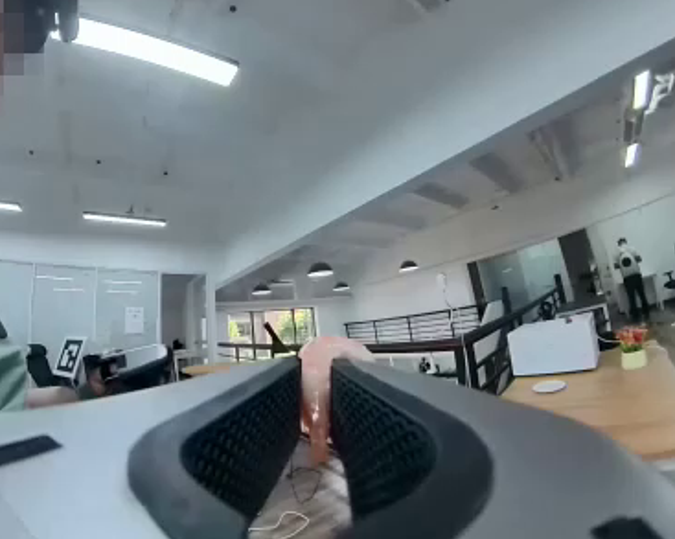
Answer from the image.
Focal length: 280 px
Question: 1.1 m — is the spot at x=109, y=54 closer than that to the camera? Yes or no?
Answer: no

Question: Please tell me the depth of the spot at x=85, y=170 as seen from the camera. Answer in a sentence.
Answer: Seen from the camera, the spot at x=85, y=170 lies at a depth of 325.5 cm.

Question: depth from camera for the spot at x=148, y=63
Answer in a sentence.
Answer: The distance between the lens and the spot at x=148, y=63 is 191.3 cm.

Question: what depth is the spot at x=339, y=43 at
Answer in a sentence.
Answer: Relative to the camera, the spot at x=339, y=43 sits at a depth of 212.5 cm.

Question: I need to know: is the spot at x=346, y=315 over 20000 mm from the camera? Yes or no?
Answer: no

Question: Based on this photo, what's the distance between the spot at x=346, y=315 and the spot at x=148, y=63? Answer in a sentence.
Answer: Measured point to point, the spot at x=346, y=315 and the spot at x=148, y=63 are 879.4 cm apart.

